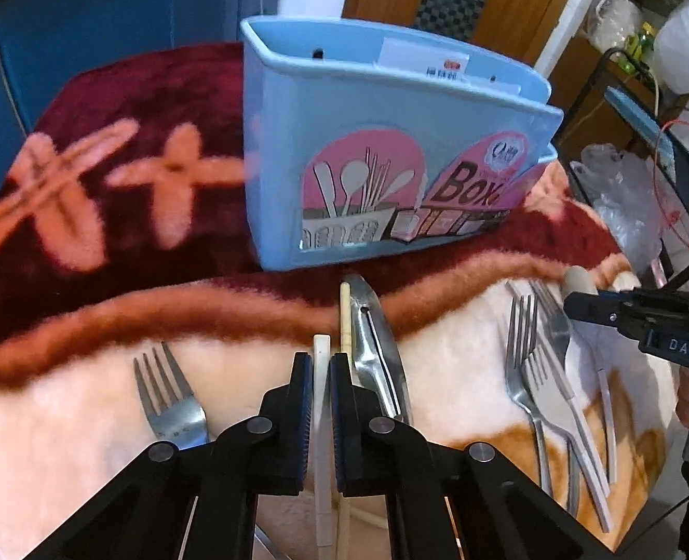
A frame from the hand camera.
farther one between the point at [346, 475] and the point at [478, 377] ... point at [478, 377]
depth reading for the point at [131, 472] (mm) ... 49
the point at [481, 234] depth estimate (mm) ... 209
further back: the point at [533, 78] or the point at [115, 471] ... point at [533, 78]
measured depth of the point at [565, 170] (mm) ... 466
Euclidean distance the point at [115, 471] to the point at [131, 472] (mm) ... 75
